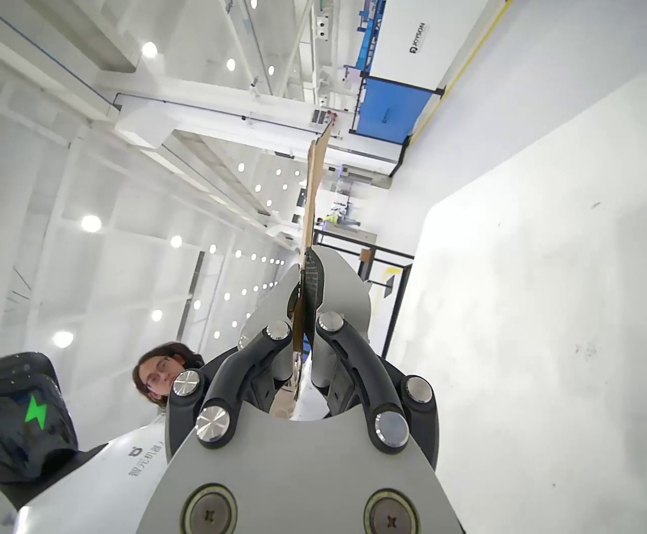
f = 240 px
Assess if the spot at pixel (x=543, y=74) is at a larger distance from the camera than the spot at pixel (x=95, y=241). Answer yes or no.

no

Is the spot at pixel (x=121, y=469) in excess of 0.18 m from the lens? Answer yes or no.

yes

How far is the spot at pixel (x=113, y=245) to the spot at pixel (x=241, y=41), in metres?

4.06 m

